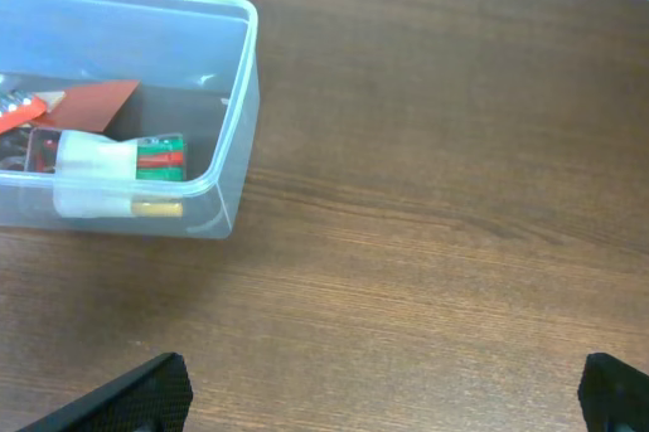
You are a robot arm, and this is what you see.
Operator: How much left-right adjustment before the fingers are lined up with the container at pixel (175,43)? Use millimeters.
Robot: Left by 185 millimeters.
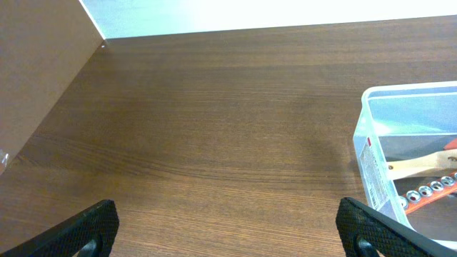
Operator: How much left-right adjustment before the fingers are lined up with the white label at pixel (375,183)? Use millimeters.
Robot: Right by 172 millimeters.
